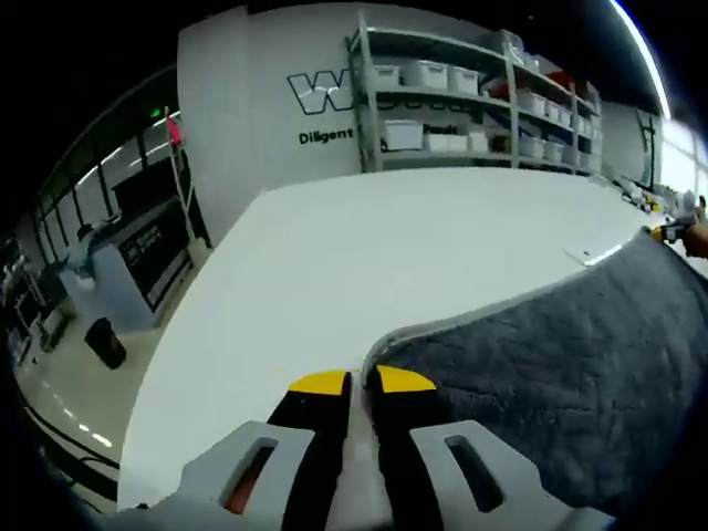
| spatial distance the spot at pixel 239,81 to the desk @ 364,243 (inches) | 88.5 |
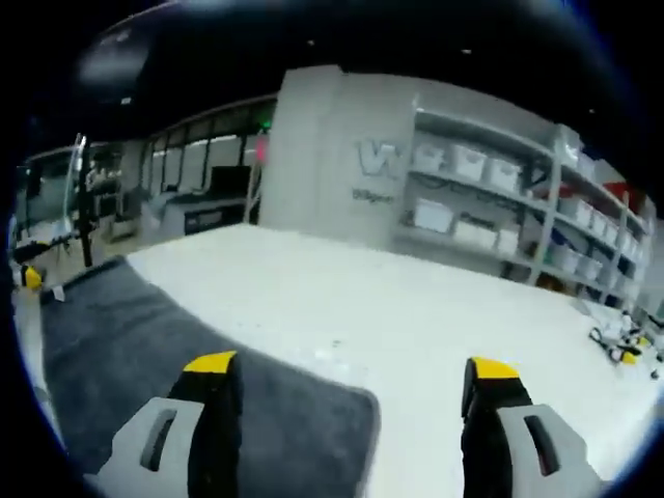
| spatial distance the spot at pixel 461,230 to the white tabletop @ 415,311 (inches) | 71.3 |
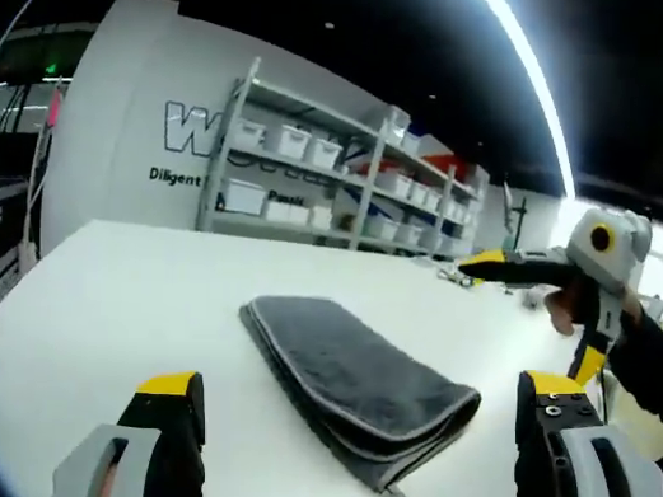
| spatial distance the spot at pixel 218,423 to the spot at pixel 546,229 (inches) | 244.7 |
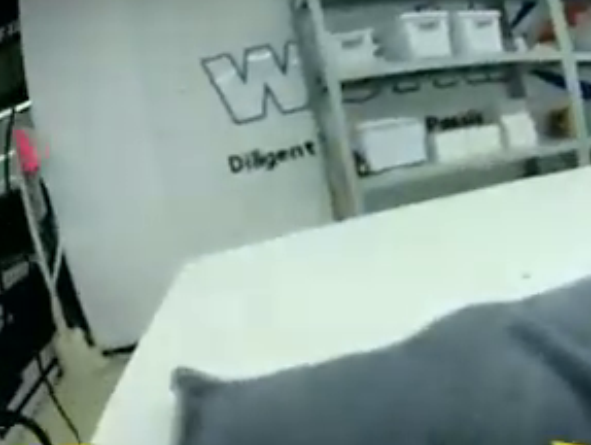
| spatial distance the spot at pixel 93,15 to the grey towel @ 515,427 (inches) | 108.3 |
